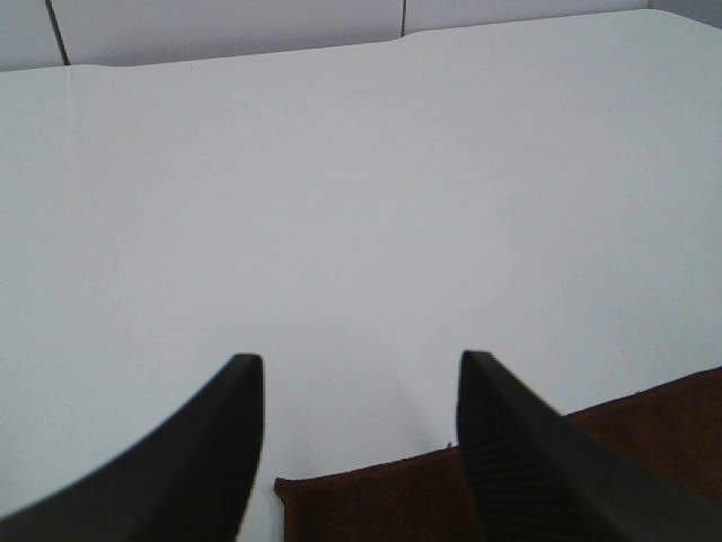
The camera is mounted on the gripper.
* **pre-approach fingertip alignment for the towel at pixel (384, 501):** right 12 mm / down 108 mm
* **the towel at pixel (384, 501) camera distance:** 231 mm
